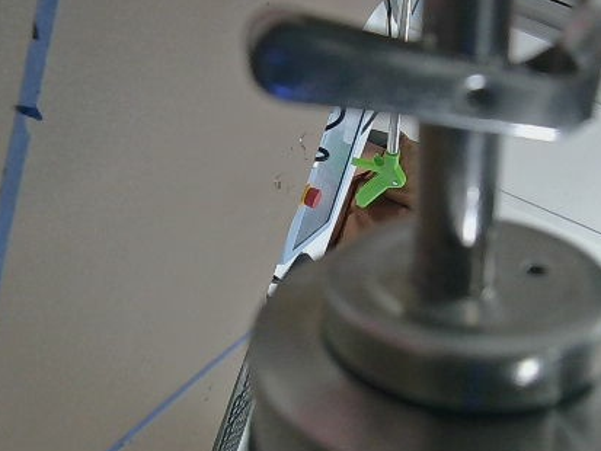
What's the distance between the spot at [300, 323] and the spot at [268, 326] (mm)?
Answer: Taking depth into account, the spot at [300, 323] and the spot at [268, 326] are 8 mm apart.
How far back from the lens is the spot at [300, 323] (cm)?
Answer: The distance between the lens and the spot at [300, 323] is 14.5 cm.
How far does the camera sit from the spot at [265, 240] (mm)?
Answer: The spot at [265, 240] appears at a camera distance of 623 mm.
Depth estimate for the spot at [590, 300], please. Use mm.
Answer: The spot at [590, 300] sits 131 mm from the camera.
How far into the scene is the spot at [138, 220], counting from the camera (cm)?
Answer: Along the camera's viewing axis, the spot at [138, 220] is 38.2 cm out.
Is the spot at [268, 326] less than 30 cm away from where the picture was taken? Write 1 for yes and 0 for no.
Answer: 1
